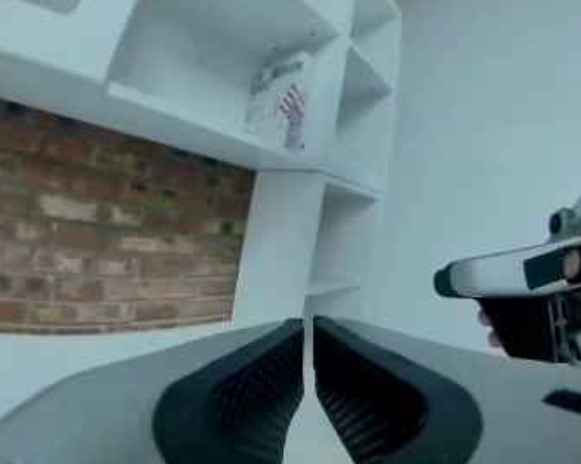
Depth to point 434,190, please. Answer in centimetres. 90.4
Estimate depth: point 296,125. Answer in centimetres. 52.4
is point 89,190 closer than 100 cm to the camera Yes
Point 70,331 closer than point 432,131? Yes
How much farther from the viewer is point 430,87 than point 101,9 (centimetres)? 72.1
